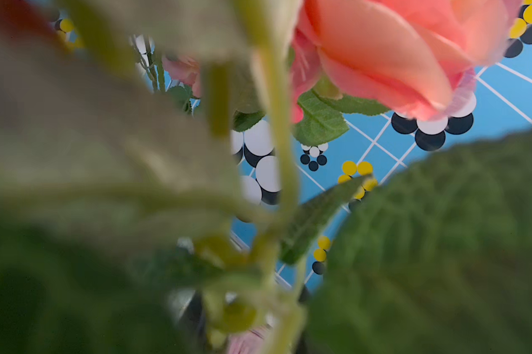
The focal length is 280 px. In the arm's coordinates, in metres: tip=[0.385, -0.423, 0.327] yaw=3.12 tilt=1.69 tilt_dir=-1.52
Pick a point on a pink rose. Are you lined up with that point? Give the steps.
Pink rose: at (410, 10)
Going straight down, the gripper lands at: (246, 296)
Error right in the image ≈ -0.006 m, after correcting for the viewing angle (in raw pixels, the point is right of the landing spot)
Error up in the image ≈ 0.000 m
Image right, in the arm's axes = (cos(yaw), sin(yaw)) = (cos(3.12), sin(3.12)) = (-1.000, 0.022)
Image up, in the arm's axes = (-sin(yaw), cos(yaw)) = (-0.022, -1.000)
Move = error right × image right + error up × image up = -0.006 × (-1.000, 0.022) + 0.000 × (-0.022, -1.000) = (0.006, 0.000) m
Target = tip + move = (0.385, -0.423) + (0.006, 0.000) = (0.391, -0.423) m
Length of the move = √(0.006² + 0.000²) = 0.006 m
Lined up (within 0.02 m)? 0.006 < 0.02, so yes
